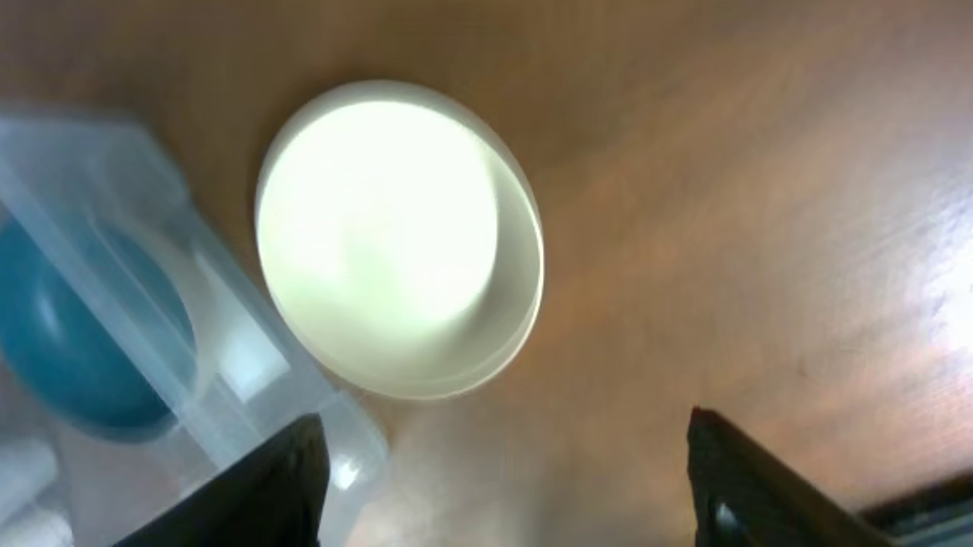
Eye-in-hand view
**If we only count the gripper's forward direction, how far is the container at [71, 171] from the fingertips? Give it in centimeters.**
26.8 cm

**For alignment with the container at [71, 171], what lateral step should the arm take? Give it in centimeters.**
28.2 cm left

